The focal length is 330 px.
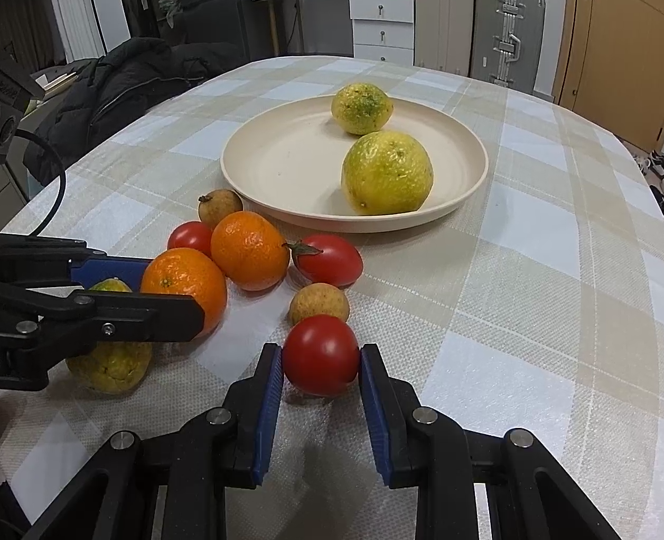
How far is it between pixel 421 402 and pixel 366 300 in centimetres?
5.9

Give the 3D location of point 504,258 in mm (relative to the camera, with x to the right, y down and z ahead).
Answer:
(105, -7, 178)

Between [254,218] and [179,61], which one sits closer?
[254,218]

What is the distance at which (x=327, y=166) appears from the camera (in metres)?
0.24

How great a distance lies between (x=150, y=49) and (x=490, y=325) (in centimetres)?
98.0

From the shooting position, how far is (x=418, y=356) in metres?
0.14

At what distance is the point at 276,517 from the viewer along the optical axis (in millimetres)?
97

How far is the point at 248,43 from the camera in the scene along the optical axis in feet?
6.13

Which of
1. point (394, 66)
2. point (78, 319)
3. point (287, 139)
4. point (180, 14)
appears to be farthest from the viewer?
point (180, 14)

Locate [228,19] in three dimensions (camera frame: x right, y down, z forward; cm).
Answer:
(-71.8, -181.4, 173.5)

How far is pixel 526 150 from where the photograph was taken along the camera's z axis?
27.3 centimetres

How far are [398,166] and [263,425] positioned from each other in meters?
0.14

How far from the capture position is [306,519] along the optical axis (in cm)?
9.6

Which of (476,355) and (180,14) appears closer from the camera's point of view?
(476,355)

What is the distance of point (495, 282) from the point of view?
6.56 inches

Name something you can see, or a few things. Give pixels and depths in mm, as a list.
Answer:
- small brown fruit (319, 303): 136 mm
- cream plate (262, 185): 234 mm
- red tomato (321, 356): 108 mm

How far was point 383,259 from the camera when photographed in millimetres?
181

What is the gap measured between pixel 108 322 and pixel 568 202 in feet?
1.03
